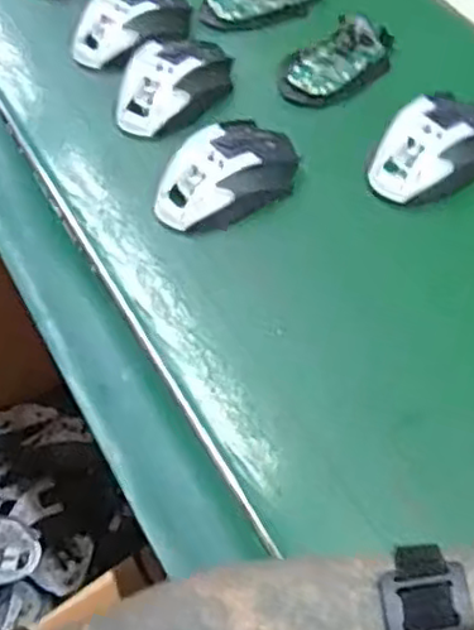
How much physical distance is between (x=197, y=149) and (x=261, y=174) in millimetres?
51

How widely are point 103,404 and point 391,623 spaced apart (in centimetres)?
24.3

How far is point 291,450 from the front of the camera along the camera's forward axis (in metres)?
0.758

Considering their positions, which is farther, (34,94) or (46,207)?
(34,94)

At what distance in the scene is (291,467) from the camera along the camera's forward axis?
0.761 m

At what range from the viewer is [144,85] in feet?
2.202

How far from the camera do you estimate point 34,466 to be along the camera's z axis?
0.943 m

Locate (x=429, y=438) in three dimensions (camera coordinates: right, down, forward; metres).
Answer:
(0.190, 0.122, 0.777)

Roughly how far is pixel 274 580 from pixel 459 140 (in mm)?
381

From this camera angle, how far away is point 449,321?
75.4 centimetres

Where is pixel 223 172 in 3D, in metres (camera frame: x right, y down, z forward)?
(-0.009, -0.103, 0.595)

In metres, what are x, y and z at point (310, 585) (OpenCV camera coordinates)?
(0.031, 0.113, 0.333)

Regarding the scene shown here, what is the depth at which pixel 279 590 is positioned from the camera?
0.334 meters

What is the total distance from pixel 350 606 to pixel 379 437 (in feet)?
1.503

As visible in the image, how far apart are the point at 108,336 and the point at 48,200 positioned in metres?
0.154

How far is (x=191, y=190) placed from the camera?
60.0 cm

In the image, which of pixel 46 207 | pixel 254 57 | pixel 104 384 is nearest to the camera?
pixel 104 384

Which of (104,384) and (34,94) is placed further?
(34,94)

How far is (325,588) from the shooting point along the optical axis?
0.331 m

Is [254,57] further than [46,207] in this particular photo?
Yes

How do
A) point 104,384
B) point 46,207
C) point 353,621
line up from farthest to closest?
point 46,207, point 104,384, point 353,621

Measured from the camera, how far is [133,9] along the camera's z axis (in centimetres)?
72.6

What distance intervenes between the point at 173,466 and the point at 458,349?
14.66 inches
